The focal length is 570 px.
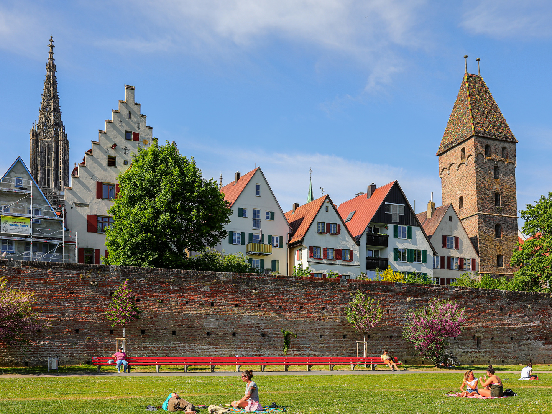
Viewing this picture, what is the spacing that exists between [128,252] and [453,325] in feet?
64.3

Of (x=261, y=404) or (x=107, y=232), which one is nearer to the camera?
(x=261, y=404)

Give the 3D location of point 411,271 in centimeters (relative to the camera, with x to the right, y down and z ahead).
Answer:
(1229, 592, 5257)

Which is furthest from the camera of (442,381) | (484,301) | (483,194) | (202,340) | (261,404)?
(483,194)

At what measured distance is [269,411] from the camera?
46.4 feet

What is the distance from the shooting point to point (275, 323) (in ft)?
102

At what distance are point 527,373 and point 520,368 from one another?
11846mm

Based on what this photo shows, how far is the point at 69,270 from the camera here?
2671cm

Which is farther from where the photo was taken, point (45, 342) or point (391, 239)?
point (391, 239)

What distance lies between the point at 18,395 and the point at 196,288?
13.8 m

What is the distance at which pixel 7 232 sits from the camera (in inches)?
1541

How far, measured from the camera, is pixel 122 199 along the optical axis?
37.0m

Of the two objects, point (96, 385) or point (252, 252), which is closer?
point (96, 385)

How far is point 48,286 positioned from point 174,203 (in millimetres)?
11657

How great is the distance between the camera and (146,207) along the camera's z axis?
36.0 m

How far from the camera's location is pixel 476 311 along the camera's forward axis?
36642 millimetres

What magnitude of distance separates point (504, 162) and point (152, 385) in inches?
2105

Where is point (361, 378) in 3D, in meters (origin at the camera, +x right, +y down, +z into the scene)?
(3.45, 6.93, 23.25)

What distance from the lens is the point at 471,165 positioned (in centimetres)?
6157

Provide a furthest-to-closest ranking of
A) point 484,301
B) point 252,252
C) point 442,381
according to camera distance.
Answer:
1. point 252,252
2. point 484,301
3. point 442,381

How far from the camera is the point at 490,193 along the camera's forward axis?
61.3 metres

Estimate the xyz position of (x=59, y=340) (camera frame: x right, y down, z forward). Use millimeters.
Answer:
(-9838, 6057, 25967)

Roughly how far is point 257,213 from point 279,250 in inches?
150
